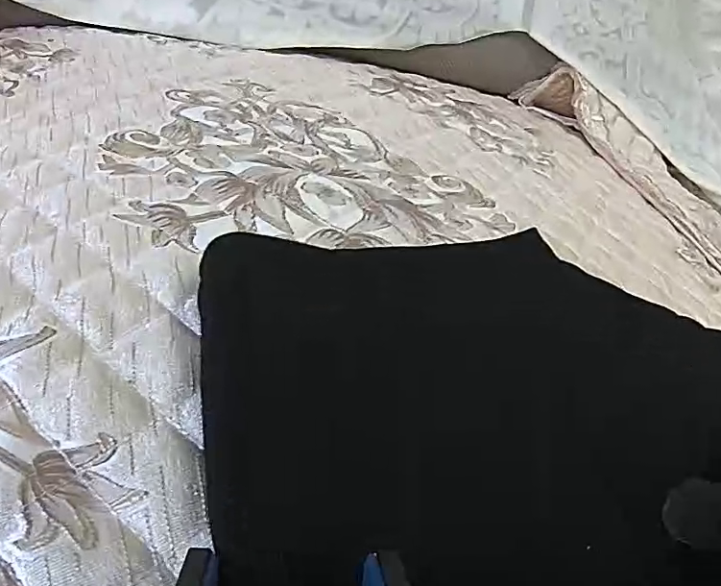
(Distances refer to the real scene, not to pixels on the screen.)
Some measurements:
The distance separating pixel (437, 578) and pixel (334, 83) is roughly thirty-six centimetres.
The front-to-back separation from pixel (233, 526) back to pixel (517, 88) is forty-two centimetres.
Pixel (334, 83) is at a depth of forty-one centimetres.
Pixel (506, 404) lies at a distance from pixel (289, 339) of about seven centimetres.
